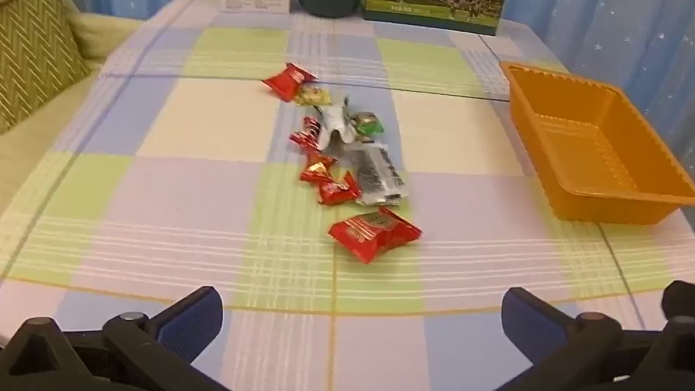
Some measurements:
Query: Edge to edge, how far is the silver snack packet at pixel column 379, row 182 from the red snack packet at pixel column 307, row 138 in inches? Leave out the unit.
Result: 1
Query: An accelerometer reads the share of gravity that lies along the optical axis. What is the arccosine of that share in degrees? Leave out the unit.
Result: 46
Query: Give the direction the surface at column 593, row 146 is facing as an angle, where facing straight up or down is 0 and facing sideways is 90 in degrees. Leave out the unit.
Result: 1
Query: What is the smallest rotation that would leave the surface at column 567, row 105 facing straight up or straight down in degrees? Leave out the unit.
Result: 75
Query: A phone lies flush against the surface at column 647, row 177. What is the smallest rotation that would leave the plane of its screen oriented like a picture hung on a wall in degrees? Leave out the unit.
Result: 15
